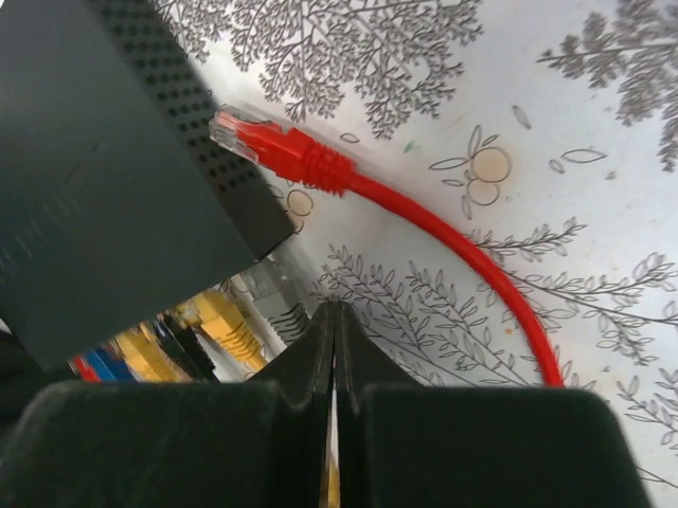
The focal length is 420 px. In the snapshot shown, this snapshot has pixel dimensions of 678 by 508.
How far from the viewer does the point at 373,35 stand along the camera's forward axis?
0.359 feet

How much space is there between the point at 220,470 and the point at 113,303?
0.466 ft

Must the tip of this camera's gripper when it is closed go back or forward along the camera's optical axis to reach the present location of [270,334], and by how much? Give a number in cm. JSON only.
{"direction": "forward", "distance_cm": 2.0}

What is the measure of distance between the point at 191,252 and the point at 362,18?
8.2 cm

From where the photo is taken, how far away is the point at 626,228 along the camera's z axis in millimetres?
107

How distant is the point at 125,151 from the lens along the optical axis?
12.0 centimetres

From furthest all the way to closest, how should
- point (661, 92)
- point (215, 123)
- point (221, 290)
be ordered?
point (221, 290)
point (215, 123)
point (661, 92)

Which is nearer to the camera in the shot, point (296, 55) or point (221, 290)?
point (296, 55)

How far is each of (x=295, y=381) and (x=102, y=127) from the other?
96 millimetres

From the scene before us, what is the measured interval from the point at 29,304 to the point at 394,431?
195 millimetres

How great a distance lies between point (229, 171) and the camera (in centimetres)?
12.4

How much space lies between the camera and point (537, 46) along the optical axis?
9.7 centimetres

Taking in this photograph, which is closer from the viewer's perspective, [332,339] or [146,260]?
[332,339]

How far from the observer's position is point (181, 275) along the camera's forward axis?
0.132 m

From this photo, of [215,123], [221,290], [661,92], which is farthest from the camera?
[221,290]

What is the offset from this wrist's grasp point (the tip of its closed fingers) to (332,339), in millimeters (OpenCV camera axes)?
(0, 2, -42)

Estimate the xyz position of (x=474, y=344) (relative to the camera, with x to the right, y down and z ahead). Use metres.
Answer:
(0.045, 0.029, 0.138)

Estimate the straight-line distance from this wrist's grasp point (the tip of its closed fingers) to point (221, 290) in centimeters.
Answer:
4.6

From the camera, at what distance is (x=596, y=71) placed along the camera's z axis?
95 millimetres

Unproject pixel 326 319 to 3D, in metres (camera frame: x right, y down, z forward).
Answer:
(-0.004, 0.018, 0.123)

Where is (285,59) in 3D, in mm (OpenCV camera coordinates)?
(-16, -58, 121)

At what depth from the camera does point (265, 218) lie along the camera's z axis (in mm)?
131

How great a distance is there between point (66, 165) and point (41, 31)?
0.124 feet

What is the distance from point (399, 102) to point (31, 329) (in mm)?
183

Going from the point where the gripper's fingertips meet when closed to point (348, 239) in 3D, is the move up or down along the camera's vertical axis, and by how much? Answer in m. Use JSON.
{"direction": "up", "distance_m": 0.025}

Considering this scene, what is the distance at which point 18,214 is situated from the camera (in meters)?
0.150
